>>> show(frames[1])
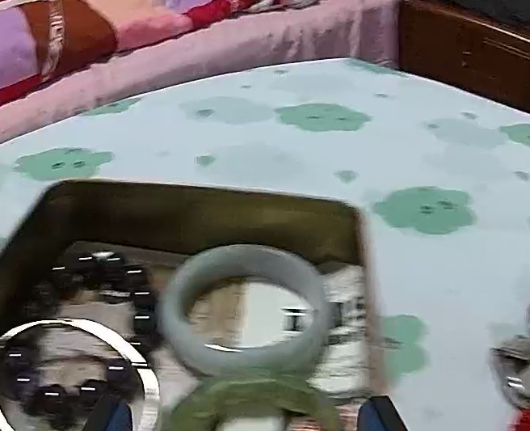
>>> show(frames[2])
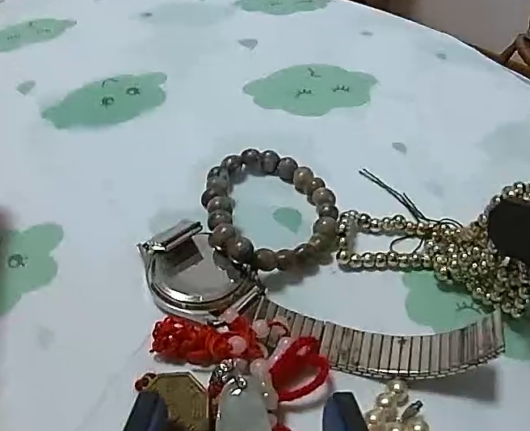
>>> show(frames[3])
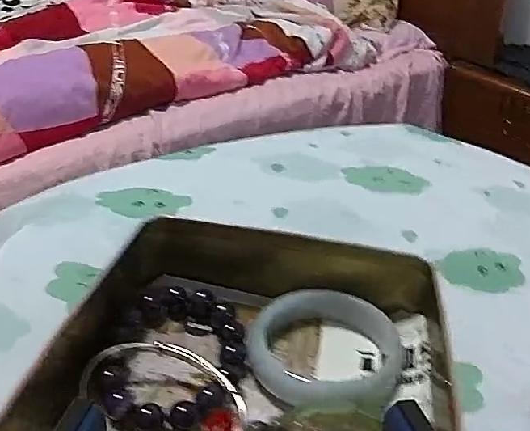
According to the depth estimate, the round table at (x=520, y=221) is thirty-five centimetres from the camera.
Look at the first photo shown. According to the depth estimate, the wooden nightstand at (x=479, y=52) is one hundred forty-two centimetres from the camera.
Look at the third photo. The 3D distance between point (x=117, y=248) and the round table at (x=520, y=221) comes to thirty centimetres.
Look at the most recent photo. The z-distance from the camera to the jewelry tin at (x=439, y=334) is nineteen centimetres.
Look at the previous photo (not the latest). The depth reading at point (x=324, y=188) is twenty centimetres.
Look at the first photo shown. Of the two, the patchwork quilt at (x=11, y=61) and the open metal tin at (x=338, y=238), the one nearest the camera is the open metal tin.
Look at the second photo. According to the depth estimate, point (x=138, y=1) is thirty-four centimetres from the camera.
